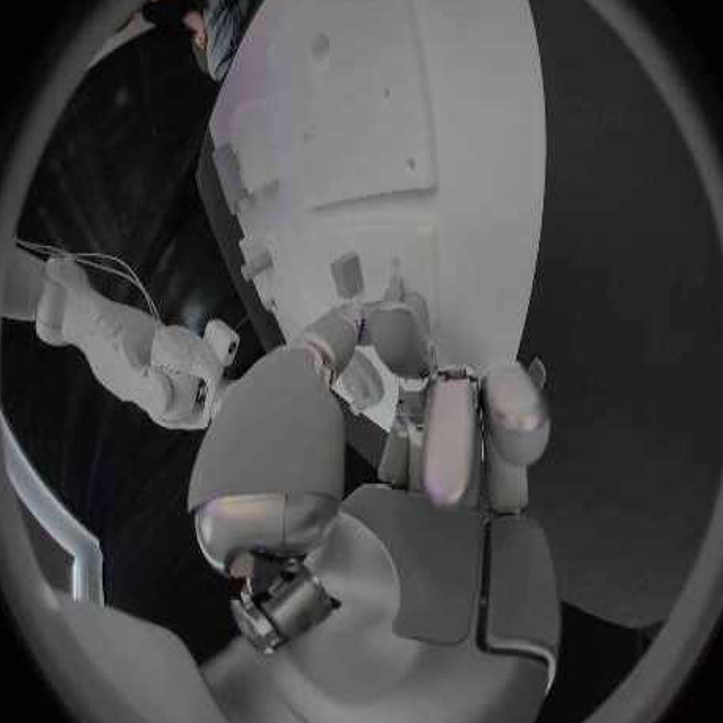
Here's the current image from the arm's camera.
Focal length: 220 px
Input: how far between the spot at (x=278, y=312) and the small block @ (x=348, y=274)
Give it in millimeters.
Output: 215
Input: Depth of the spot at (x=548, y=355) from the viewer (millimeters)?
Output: 93
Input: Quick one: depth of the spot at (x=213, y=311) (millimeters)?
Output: 1168
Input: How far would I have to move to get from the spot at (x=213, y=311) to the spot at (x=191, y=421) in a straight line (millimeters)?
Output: 1201
